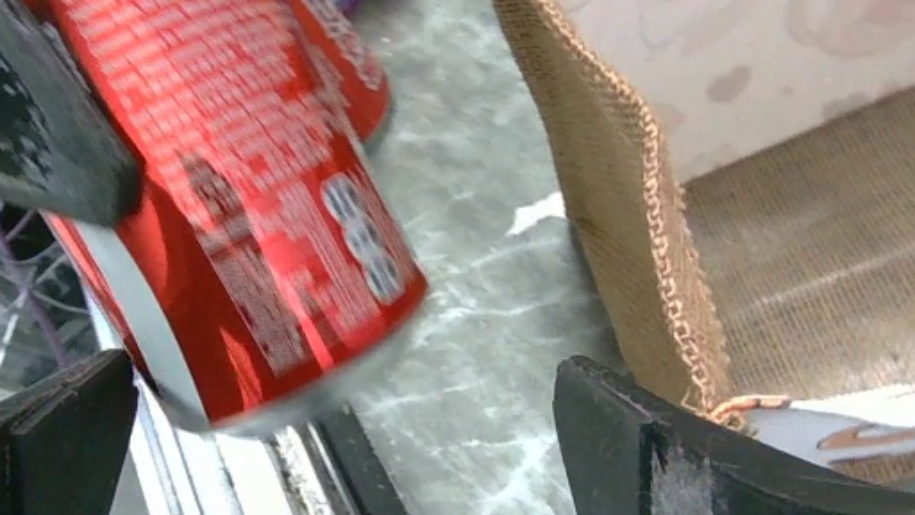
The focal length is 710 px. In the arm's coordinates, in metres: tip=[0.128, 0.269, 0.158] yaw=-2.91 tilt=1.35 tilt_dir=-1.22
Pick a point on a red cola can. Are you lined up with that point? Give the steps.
Red cola can: pixel (258, 285)
Spot straight below the gripper: (358, 360)
Error right in the image ≈ -0.001 m
Error up in the image ≈ 0.003 m
Image right, in the arm's axes = (cos(yaw), sin(yaw)) = (cos(-2.91), sin(-2.91)) = (-0.973, -0.230)
Image up, in the arm's axes = (-sin(yaw), cos(yaw)) = (0.230, -0.973)
Move = error right × image right + error up × image up = -0.001 × (-0.973, -0.230) + 0.003 × (0.230, -0.973) = (0.002, -0.003) m
Target = tip + move = (0.128, 0.269) + (0.002, -0.003) = (0.130, 0.266) m
Distance to move = √(0.002² + (-0.003)²) = 0.004 m
Lined up (within 0.02 m)? 0.004 < 0.02, so yes
